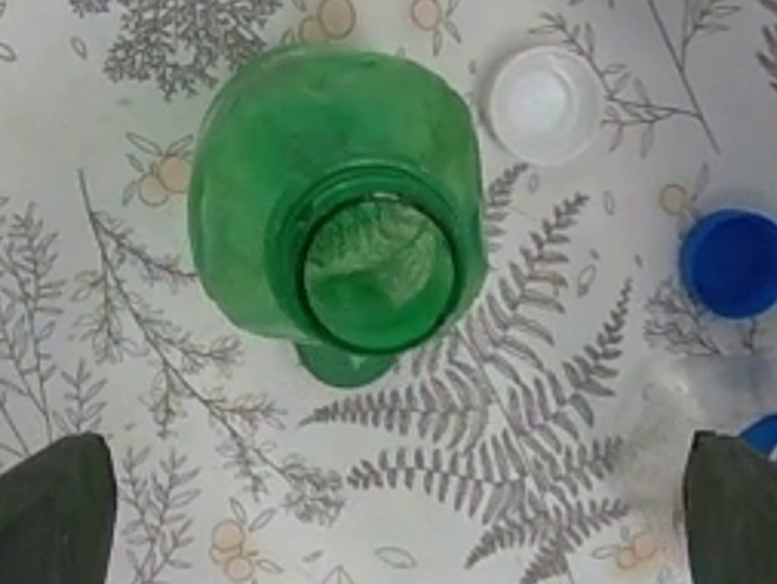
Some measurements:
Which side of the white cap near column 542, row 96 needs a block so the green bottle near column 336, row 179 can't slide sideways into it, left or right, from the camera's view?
left

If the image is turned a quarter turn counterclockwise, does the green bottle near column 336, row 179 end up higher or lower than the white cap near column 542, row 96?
lower

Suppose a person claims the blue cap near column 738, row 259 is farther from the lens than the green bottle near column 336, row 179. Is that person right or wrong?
right

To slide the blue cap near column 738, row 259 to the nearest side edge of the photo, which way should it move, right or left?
right

